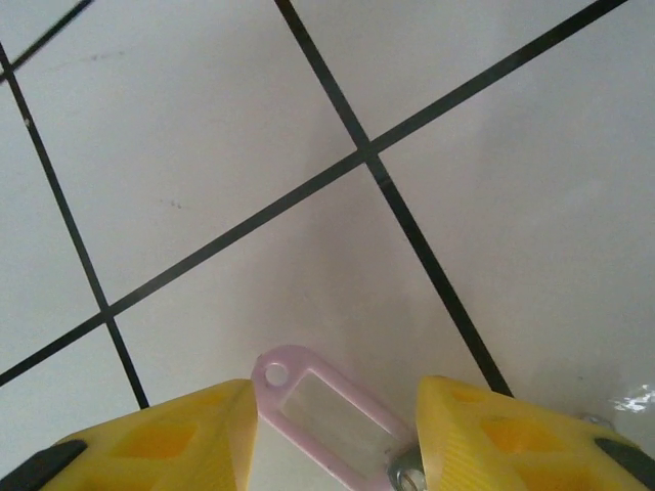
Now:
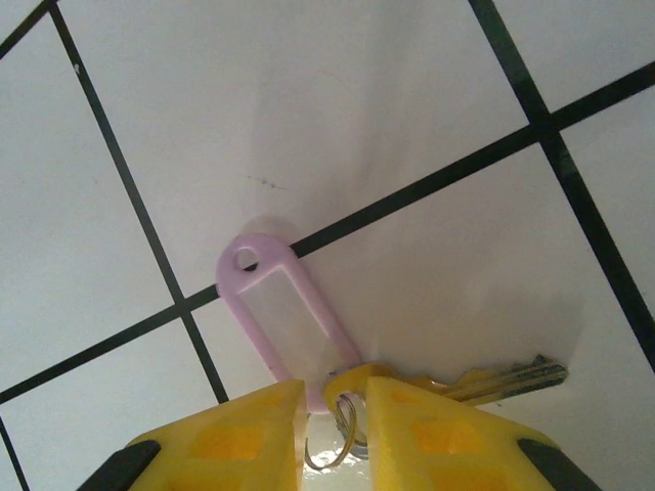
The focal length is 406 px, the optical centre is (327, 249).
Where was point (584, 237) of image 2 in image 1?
[402, 229]
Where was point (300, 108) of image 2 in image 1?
[199, 147]
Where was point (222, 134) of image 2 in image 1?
[141, 169]
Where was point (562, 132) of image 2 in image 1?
[380, 154]
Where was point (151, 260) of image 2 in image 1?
[82, 276]
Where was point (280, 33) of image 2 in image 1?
[185, 93]
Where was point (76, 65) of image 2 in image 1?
[26, 120]
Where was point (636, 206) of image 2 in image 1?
[432, 203]
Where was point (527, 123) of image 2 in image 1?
[355, 149]
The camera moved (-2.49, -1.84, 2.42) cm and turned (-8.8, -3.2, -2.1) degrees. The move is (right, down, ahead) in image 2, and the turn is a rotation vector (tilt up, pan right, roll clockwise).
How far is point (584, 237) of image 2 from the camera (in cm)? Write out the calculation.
In image 1: (402, 229)
Lens distortion: small
Without the rotation = (402, 229) rotated by (8.8, 3.2, 2.1) degrees = (429, 168)
Disparity in x = 429 - 584 = -155 px
Pixels from centre = 429 - 327 = 102 px
Depth = (focal length * move right - pixels from centre * move ahead) / disparity = (406 * (-2.49) - 102 * 2.42) / (-155) = (-1010.94 - 246.84) / (-155) = -1257.78 / (-155) = 8.1 cm
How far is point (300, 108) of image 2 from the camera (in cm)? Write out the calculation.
In image 1: (199, 147)
Lens distortion: small
Without the rotation = (199, 147) rotated by (8.8, 3.2, 2.1) degrees = (223, 75)
Disparity in x = 223 - 300 = -77 px
Pixels from centre = 223 - 327 = -104 px
Depth = (focal length * move right - pixels from centre * move ahead) / disparity = (406 * (-2.49) - (-104) * 2.42) / (-77) = (-1010.94 - (-251.68)) / (-77) = -759.26 / (-77) = 9.9 cm
